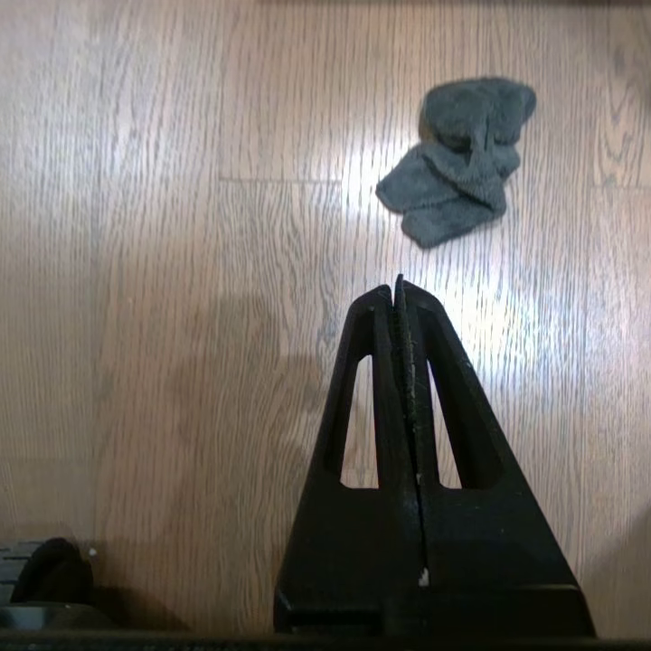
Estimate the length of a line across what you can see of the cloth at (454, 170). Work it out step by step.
Physical span ~ 18.3 cm
Edges: (416, 242), (505, 78)
Apparent span = sqrt((505 - 416)**2 + (242 - 78)**2) = 187 px
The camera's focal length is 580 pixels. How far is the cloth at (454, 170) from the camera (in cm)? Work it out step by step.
Depth = focal length * physical span / apparent span = 580 * 18.3 / 187 = 56.8 cm
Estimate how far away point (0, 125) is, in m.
0.608
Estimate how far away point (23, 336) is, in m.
0.604
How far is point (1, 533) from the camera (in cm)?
60.2
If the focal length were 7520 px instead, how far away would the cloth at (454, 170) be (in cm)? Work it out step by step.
Depth = focal length * physical span / apparent span = 7520 * 18.3 / 187 = 735.9 cm
